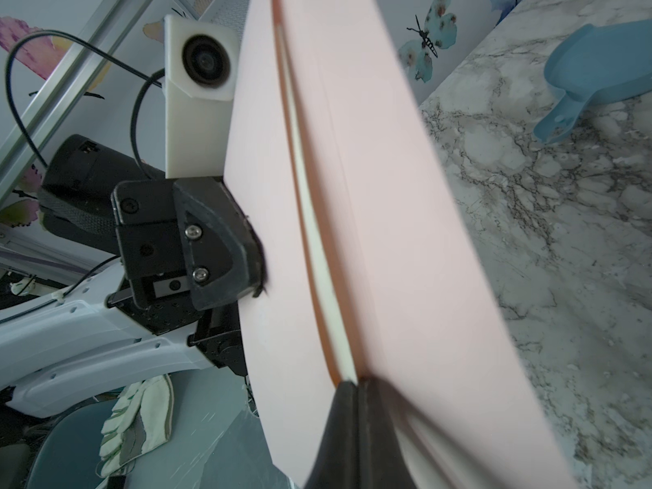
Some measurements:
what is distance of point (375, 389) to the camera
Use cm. About 8.5 centimetres
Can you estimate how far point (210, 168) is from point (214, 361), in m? About 0.230 metres
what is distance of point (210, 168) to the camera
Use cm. About 14.8 centimetres
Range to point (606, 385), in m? About 0.190 metres
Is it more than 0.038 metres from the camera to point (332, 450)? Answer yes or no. Yes
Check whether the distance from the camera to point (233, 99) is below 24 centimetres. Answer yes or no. Yes
